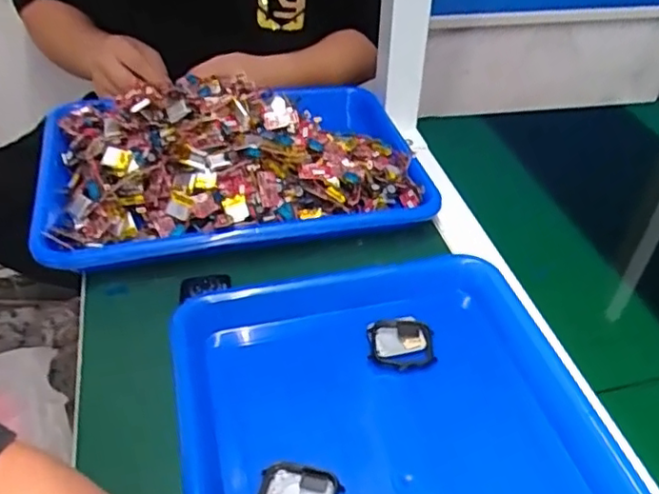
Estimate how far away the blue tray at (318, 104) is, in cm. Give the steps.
Opposite edges: (30, 222), (441, 196)
Real span: about 38.0 cm
Span in the image = sqrt((441 - 30)^2 + (222 - 196)^2) = 412 px
Focal length: about 600 px
Depth = focal length * real span / span in the image = 600 * 38.0 / 412 = 55.3 cm
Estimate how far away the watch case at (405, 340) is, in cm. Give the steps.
Opposite edges: (368, 343), (433, 343)
Real span: about 4.7 cm
Span in the image = 433 - 368 = 65 px
Depth = focal length * real span / span in the image = 600 * 4.7 / 65 = 43.4 cm
